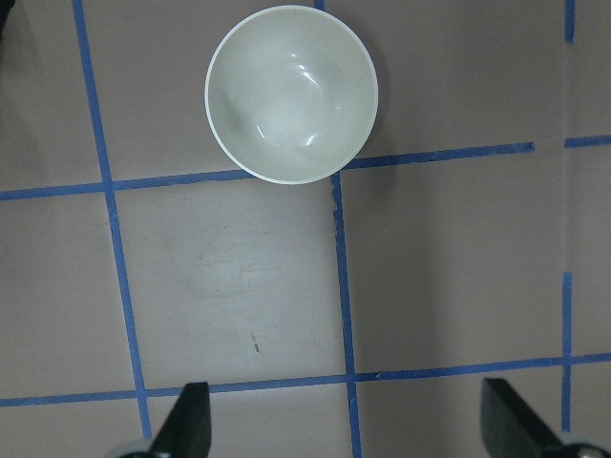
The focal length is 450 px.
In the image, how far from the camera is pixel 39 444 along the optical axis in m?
0.54

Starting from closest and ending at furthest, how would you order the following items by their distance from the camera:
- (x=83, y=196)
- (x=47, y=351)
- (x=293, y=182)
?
(x=293, y=182)
(x=83, y=196)
(x=47, y=351)

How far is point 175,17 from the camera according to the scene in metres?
0.45

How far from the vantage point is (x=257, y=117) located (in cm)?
46.7

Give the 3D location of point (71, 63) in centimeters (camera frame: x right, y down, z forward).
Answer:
(-24.9, -17.0, 45.7)

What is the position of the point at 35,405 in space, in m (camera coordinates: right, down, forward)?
(-0.334, 0.214, 0.533)

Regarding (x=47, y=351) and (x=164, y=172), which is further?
(x=47, y=351)

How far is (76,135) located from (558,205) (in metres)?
0.52

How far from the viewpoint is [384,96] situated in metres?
0.46

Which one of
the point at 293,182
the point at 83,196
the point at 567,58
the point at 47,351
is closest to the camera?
the point at 293,182

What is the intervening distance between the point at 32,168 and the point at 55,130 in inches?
1.97

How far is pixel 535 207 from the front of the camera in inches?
18.75

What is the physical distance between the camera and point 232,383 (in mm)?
521

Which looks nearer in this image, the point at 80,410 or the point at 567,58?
the point at 567,58

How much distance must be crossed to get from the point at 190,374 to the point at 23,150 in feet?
1.01

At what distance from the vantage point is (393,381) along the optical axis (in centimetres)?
51.6

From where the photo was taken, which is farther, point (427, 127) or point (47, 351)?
point (47, 351)

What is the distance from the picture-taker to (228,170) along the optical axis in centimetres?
47.7

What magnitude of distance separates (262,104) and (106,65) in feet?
0.54

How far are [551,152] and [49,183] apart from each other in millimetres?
536

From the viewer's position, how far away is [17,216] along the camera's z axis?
0.49 meters

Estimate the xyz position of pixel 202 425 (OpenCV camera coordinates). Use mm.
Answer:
(-31, 56, 126)

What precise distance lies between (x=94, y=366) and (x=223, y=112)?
1.102 ft
